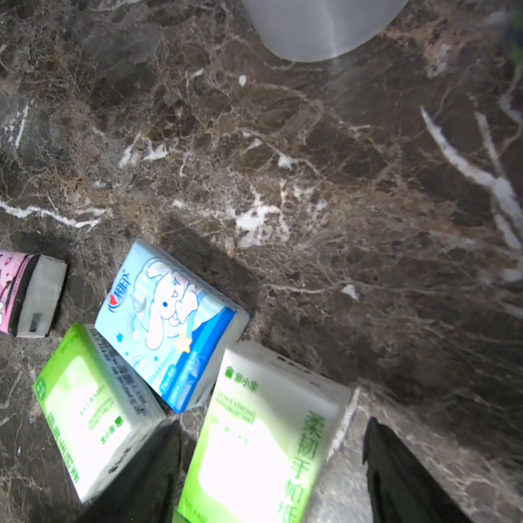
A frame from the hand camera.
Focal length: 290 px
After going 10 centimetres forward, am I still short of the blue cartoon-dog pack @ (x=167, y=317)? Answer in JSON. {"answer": false}
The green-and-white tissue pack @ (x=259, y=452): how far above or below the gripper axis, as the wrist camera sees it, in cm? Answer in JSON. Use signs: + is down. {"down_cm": 2.7}
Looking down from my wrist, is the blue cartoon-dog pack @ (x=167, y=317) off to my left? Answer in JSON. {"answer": true}
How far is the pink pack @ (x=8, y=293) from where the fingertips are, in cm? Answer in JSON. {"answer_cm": 20.9}
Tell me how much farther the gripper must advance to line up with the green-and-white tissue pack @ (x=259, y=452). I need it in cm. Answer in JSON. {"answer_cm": 1.3}
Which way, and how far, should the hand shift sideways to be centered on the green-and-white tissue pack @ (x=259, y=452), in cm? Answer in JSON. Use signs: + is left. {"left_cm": 0.5}
